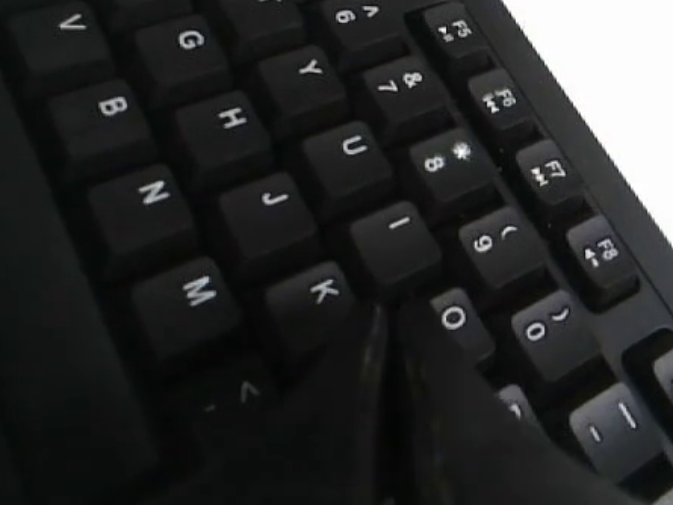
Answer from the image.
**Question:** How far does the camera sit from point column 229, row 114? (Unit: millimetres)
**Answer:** 140

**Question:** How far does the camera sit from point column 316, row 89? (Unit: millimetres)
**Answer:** 146

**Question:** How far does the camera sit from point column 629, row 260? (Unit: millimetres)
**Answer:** 147

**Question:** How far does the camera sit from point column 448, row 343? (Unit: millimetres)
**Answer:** 100

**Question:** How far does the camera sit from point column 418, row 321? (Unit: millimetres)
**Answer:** 108

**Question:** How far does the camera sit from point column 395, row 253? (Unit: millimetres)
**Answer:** 137

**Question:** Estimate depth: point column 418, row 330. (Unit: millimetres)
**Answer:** 104

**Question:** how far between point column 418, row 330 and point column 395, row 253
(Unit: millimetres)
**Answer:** 34

